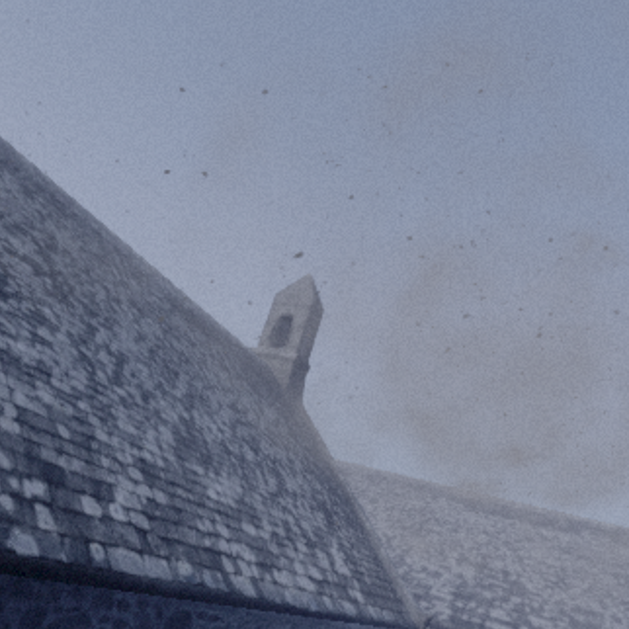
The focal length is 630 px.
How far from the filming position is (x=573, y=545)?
103 feet

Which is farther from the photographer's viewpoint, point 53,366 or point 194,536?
point 194,536

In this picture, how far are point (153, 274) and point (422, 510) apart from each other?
22737 millimetres

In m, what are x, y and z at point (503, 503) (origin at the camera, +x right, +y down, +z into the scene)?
(10.04, 9.56, 34.37)

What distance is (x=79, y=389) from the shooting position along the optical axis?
947cm

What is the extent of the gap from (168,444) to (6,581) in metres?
4.55

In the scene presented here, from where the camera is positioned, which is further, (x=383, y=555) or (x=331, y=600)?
(x=383, y=555)

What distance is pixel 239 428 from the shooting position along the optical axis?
15411mm

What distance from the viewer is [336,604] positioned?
46.7 ft

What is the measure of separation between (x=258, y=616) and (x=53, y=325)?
5.82m

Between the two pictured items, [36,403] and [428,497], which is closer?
[36,403]

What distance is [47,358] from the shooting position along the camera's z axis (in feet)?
30.1

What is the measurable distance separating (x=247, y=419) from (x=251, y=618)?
19.3ft

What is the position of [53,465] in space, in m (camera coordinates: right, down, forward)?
(-2.99, 1.66, 7.88)

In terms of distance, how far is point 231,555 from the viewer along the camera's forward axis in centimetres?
1092

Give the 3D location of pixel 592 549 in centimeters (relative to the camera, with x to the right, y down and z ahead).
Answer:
(1329, 1081, 3106)

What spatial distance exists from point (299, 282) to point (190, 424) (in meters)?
13.1

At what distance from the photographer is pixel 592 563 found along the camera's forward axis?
30.2m

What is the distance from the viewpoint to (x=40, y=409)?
27.2 feet

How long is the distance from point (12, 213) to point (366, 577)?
12754 millimetres

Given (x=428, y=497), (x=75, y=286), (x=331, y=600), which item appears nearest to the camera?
(x=75, y=286)

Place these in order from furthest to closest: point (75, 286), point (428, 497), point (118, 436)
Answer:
point (428, 497), point (75, 286), point (118, 436)

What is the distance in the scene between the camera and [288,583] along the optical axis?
12.5m
